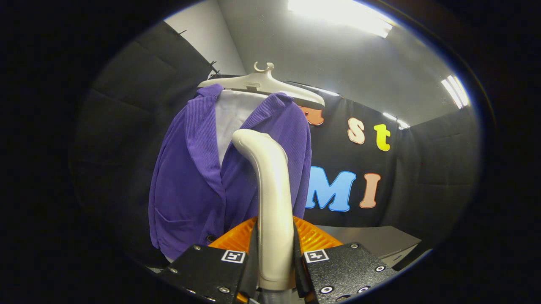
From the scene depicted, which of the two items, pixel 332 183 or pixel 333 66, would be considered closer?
pixel 332 183

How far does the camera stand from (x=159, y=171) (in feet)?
0.80

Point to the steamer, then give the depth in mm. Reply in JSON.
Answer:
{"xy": [272, 198], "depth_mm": 113}

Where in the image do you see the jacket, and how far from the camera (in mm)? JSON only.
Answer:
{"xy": [198, 181], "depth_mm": 236}

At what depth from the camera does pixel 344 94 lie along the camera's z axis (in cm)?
253.3

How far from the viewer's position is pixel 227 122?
0.29 metres

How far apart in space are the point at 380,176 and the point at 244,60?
10.379ft

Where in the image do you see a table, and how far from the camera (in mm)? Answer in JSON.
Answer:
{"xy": [371, 240], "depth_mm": 332}

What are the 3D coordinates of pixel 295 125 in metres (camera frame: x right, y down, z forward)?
(0.043, -0.079, 0.287)

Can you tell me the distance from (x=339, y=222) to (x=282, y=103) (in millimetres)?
902

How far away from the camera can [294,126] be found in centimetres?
28.6

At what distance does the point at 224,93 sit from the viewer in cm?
30.5

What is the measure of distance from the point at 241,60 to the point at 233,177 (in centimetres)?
304.2

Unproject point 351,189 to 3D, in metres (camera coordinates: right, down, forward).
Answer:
(0.519, 0.248, 0.814)

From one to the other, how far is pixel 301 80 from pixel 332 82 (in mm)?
676

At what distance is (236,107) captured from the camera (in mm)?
299

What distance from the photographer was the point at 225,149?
27.2cm

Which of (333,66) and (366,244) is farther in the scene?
(333,66)

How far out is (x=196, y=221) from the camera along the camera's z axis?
231 millimetres

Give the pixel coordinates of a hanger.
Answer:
(262,82)

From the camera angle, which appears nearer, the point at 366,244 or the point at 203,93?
the point at 203,93
